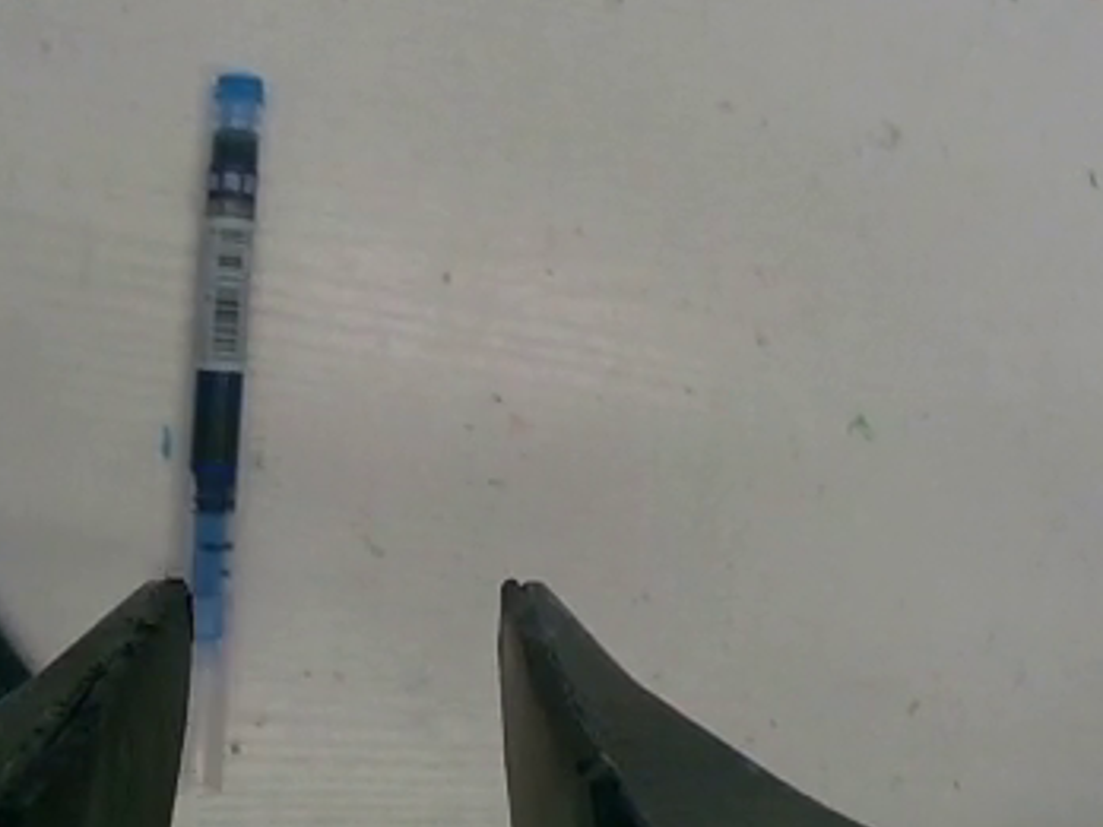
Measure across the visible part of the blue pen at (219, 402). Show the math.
Actual size ≈ 13.8 cm
Opposite edges: (197, 767), (239, 74)
Apparent size = √((239 - 197)² + (767 - 74)²) = 694 px
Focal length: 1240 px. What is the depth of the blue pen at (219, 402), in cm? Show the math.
Distance = focal length × actual size / apparent size = 1240 × 13.8 / 694 = 24.7 cm
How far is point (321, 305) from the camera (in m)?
0.252
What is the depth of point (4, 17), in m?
0.234
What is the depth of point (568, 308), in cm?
26.7
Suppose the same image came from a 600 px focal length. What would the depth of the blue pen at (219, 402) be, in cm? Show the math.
Distance = focal length × actual size / apparent size = 600 × 13.8 / 694 = 11.9 cm
